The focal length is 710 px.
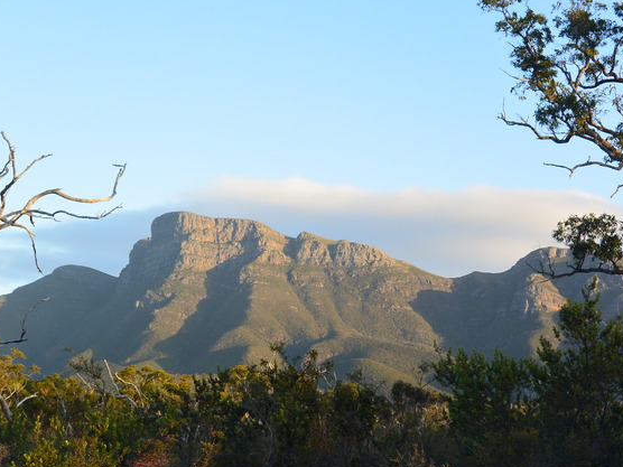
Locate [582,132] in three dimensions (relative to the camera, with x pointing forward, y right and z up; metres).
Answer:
(25.14, 9.39, 3.51)

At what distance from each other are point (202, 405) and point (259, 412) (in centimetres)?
234

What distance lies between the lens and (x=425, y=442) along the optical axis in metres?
20.0

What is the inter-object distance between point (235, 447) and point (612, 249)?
48.6ft

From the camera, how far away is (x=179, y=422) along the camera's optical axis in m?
21.2

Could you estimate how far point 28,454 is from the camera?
48.0 ft

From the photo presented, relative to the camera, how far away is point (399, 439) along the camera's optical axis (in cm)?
1940

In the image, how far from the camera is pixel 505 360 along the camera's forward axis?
2666 centimetres

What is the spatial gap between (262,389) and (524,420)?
8.45m

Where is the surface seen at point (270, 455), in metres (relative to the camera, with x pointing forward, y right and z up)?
(17.87, -1.04, -5.60)

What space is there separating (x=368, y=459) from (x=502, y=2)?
60.0 feet

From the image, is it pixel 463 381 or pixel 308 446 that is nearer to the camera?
pixel 308 446

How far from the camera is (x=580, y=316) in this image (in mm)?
23399

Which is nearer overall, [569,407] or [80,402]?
[569,407]

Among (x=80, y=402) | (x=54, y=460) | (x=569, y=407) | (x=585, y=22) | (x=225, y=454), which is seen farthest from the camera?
(x=80, y=402)

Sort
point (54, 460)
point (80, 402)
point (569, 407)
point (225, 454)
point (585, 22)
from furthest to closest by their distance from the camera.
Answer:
point (80, 402) > point (585, 22) > point (569, 407) > point (225, 454) > point (54, 460)

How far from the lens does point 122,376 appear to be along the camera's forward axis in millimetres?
43798

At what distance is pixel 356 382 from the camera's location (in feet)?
73.6

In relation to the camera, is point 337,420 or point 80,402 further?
point 80,402

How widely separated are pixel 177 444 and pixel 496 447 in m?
8.82

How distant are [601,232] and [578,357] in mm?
5002

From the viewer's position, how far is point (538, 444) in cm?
1971

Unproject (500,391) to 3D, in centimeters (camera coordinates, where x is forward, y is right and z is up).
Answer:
(2451, 642, -538)
